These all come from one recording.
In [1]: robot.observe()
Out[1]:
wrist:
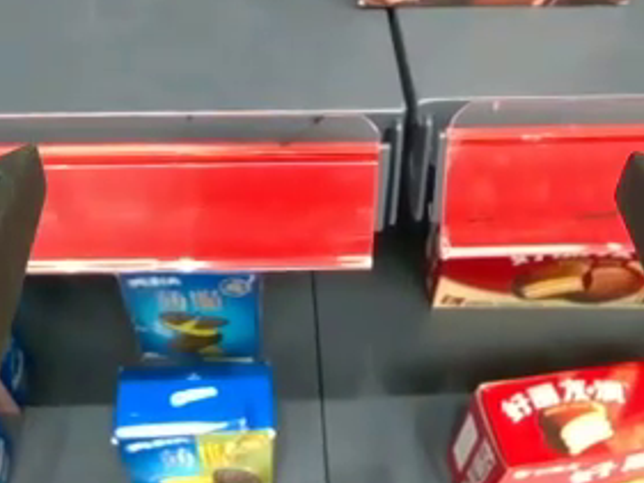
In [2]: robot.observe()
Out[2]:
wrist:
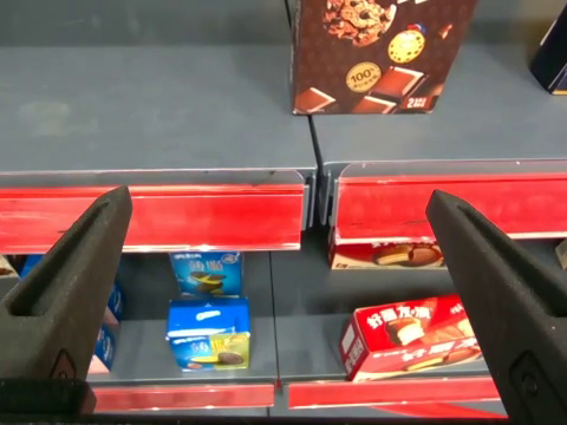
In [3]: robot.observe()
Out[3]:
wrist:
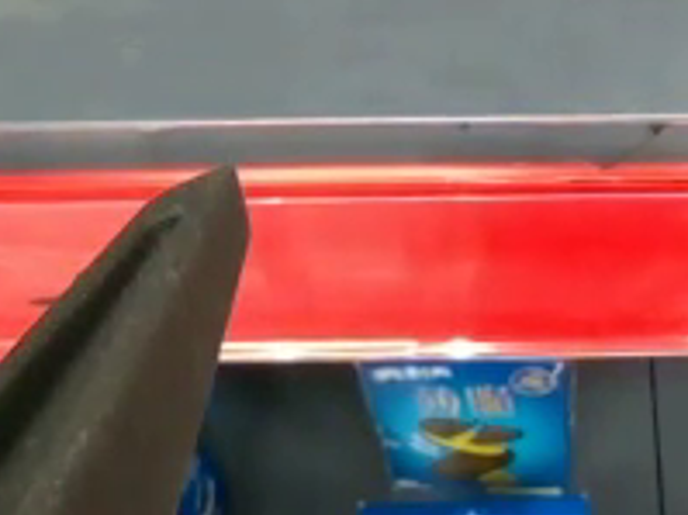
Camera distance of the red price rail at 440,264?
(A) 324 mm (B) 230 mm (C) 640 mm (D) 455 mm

(B)

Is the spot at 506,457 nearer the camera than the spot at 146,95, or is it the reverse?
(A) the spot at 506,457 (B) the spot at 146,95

(B)

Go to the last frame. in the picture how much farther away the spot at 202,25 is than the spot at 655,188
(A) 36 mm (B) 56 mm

(A)

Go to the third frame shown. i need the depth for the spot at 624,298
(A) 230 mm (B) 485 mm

(A)

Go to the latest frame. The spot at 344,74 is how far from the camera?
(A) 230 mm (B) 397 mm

(A)

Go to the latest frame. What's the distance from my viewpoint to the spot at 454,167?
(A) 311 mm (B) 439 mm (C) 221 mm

(C)

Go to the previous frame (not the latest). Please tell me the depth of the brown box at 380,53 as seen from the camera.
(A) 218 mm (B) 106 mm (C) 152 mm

(A)

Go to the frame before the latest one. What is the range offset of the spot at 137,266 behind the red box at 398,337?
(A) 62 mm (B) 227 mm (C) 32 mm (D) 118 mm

(D)

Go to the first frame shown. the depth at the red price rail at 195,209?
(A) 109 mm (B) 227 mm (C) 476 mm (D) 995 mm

(B)

